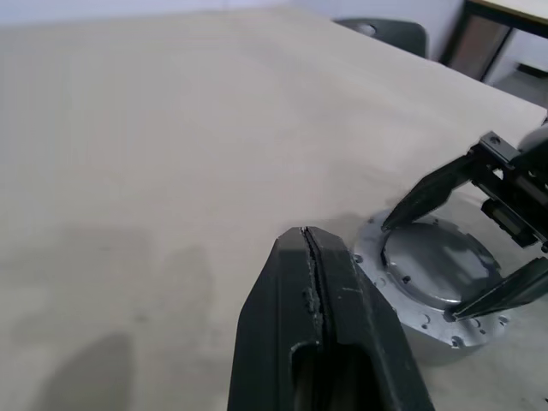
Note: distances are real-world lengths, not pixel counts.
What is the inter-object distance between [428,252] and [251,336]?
0.164 m

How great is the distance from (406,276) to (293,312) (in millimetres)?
139

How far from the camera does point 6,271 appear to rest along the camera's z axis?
7.12 inches

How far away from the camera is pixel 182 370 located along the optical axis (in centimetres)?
15.9

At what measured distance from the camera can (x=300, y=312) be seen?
63 millimetres

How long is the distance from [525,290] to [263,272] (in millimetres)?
154

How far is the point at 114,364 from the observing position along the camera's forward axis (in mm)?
156

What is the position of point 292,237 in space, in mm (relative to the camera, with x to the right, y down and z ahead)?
(5, 8, 87)

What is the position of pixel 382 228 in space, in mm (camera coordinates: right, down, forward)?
(67, 13, 207)

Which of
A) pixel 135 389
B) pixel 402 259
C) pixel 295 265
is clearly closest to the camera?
pixel 295 265

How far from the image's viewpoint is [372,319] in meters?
0.061

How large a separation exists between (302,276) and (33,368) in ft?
0.495

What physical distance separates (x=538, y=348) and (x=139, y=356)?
232 millimetres

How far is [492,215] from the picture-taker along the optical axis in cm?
20.6

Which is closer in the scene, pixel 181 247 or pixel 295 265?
pixel 295 265

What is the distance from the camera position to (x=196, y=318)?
0.180m

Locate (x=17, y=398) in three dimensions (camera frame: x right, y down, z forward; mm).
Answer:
(-109, 82, 141)

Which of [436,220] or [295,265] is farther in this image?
[436,220]

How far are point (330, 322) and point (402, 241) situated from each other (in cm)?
15.4

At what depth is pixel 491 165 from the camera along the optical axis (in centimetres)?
19.6

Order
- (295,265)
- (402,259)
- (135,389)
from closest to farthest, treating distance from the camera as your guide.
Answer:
(295,265) → (135,389) → (402,259)

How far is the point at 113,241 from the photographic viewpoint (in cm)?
20.6
